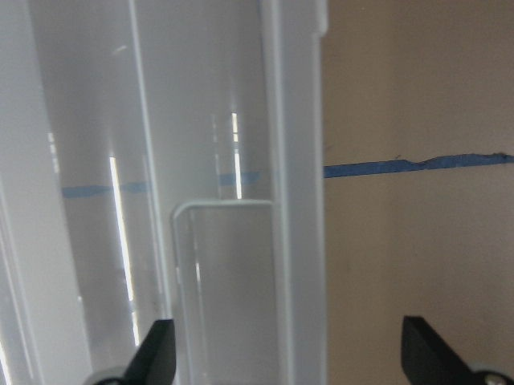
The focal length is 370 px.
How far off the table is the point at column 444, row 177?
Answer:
It's 0.0 cm up.
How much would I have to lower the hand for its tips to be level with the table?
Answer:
The drop is 16.7 cm.
